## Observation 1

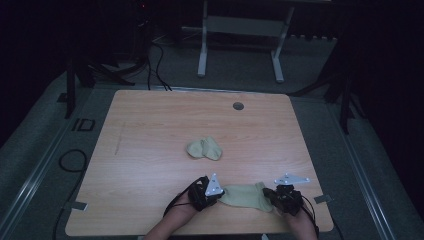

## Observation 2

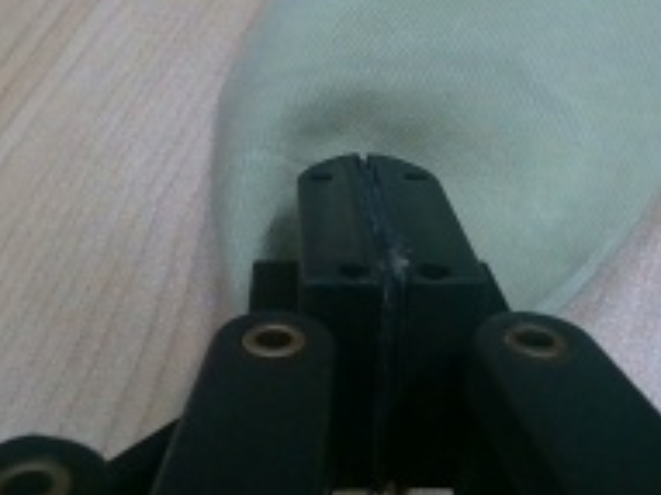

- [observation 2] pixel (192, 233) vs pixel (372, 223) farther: pixel (192, 233)
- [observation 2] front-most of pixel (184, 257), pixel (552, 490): pixel (552, 490)
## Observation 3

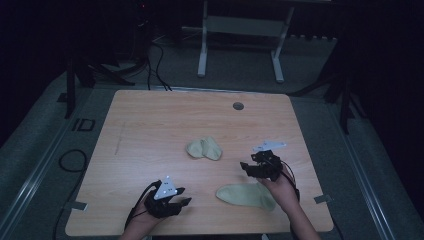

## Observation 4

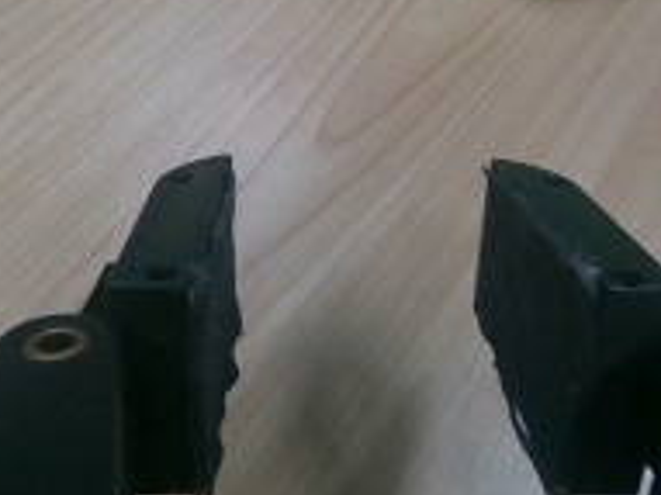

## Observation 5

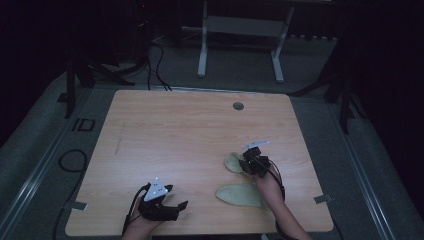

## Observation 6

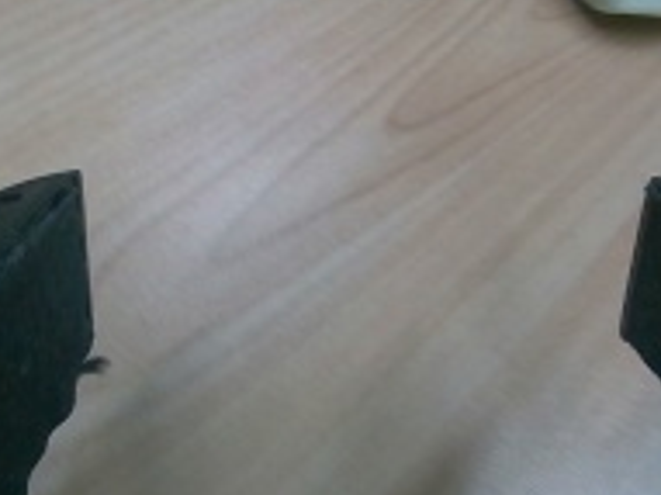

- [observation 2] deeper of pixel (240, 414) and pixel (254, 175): pixel (254, 175)
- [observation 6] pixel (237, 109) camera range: 150 mm
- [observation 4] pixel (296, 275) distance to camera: 130 mm
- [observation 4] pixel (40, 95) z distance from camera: 143 mm
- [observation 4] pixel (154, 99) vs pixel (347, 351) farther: pixel (154, 99)
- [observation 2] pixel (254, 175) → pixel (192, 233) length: 19 mm
